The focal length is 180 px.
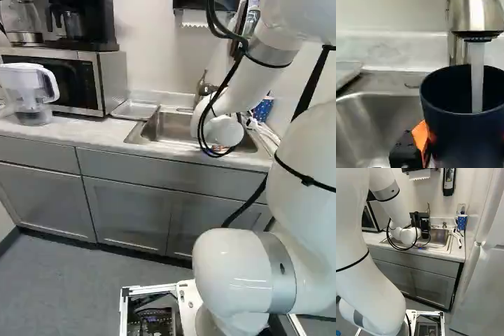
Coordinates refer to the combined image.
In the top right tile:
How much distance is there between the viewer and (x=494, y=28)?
12.9cm

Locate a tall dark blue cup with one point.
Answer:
(469, 165)

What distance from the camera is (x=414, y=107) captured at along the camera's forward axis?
409 mm

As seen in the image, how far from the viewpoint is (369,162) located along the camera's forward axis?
47.5 cm

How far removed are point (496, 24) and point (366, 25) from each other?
45.0cm

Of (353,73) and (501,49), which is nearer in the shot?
(501,49)

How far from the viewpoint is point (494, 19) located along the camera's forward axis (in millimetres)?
132

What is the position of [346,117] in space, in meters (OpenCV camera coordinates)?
(-0.153, 0.074, 0.438)

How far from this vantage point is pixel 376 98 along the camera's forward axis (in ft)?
1.402

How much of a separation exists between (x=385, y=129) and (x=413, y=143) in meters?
0.335

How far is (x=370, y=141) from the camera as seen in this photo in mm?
472

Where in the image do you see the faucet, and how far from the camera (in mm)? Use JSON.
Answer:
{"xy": [475, 7], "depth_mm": 137}

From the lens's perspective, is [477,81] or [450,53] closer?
[477,81]

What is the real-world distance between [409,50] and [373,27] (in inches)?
4.51

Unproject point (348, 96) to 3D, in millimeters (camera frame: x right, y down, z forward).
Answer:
(-147, 27, 432)

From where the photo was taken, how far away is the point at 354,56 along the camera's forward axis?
0.551 m

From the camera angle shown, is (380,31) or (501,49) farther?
(380,31)

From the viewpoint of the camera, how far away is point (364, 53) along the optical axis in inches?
21.12

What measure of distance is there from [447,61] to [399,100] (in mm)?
159
